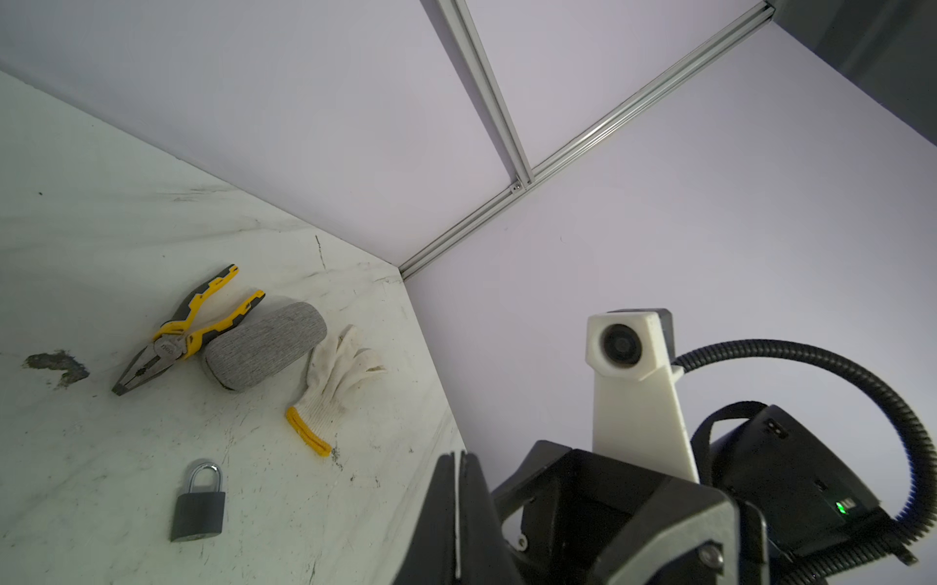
Set the gripper width for the grey felt-like cylinder: how wide is it? Use cm.
About 5.6 centimeters
Along whichever side is longest, how long is the grey felt-like cylinder? Use cm.
About 14.5 centimeters
Where along the depth axis is the glove, counting from the camera? Use cm.
About 47.8 centimeters
Range to the grey felt-like cylinder? Use cm.
About 34.5 centimeters
